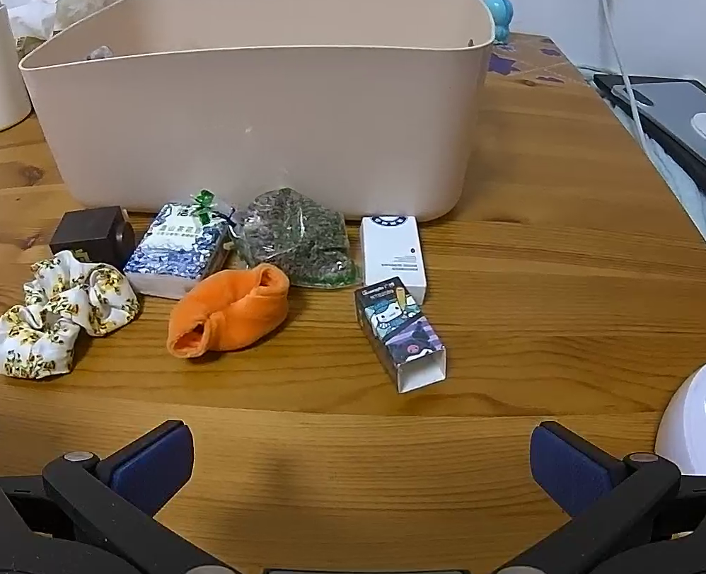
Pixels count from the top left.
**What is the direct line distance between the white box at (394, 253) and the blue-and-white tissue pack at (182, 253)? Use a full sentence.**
Between the white box at (394, 253) and the blue-and-white tissue pack at (182, 253), the distance is 115 mm.

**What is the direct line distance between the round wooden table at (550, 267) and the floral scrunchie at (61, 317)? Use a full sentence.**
Between the round wooden table at (550, 267) and the floral scrunchie at (61, 317), the distance is 278 mm.

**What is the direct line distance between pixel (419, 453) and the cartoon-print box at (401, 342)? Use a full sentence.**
Between pixel (419, 453) and the cartoon-print box at (401, 342), the distance is 49 mm.

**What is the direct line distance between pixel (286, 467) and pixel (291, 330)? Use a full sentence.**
Between pixel (286, 467) and pixel (291, 330), the distance is 78 mm.

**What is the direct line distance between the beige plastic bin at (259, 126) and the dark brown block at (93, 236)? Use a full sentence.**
Between the beige plastic bin at (259, 126) and the dark brown block at (93, 236), the distance is 113 mm.

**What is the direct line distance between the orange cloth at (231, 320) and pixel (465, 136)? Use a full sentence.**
Between the orange cloth at (231, 320) and pixel (465, 136), the distance is 160 mm.

